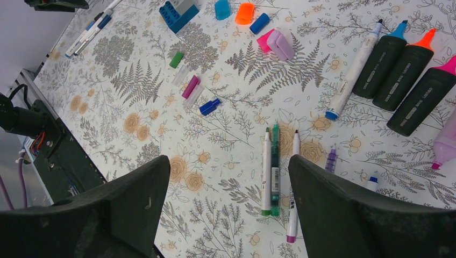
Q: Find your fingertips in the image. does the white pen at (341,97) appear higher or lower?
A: higher
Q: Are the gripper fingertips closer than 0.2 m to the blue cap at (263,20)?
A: no
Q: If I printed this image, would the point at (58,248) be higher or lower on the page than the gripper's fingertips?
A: lower
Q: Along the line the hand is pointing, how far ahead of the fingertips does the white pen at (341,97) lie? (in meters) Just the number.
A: 0.13
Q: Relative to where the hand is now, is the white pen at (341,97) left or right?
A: right
